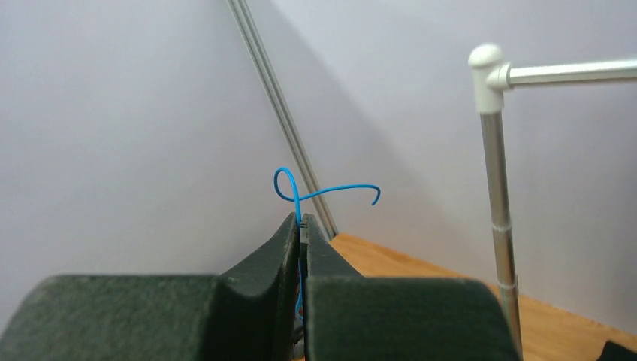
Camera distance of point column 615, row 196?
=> Roughly 18.4 inches from the viewpoint.
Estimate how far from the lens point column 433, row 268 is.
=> I'd say 33.1 inches.
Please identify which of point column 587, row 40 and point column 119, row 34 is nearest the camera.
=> It looks like point column 587, row 40 is nearer.
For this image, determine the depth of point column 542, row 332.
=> About 24.0 inches from the camera.
